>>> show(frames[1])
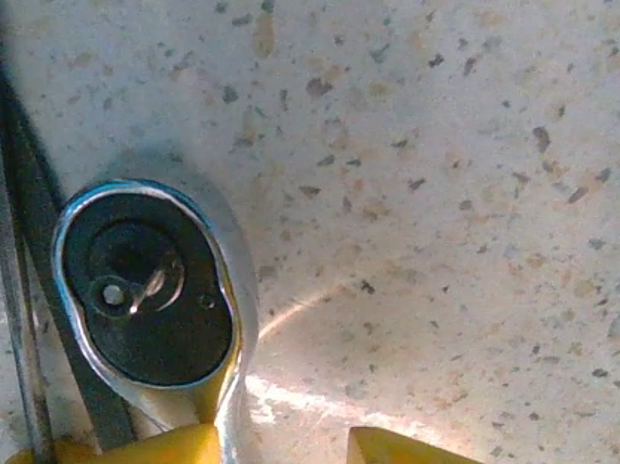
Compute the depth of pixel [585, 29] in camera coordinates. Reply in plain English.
About 87 mm from the camera.
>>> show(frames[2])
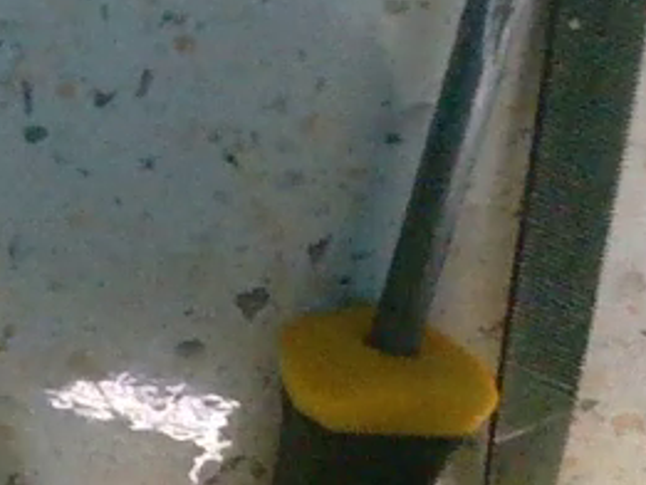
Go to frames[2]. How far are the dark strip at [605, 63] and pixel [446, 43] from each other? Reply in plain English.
Roughly 12 mm in a straight line.
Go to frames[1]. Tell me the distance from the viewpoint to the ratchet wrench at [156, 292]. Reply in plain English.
Maybe 80 mm.
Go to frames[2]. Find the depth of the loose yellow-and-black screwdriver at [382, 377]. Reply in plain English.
78 mm.
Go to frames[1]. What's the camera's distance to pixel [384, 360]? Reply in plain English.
Approximately 103 mm.
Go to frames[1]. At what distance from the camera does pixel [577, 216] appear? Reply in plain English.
About 97 mm.
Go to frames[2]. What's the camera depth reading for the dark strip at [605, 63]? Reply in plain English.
The depth is 76 mm.
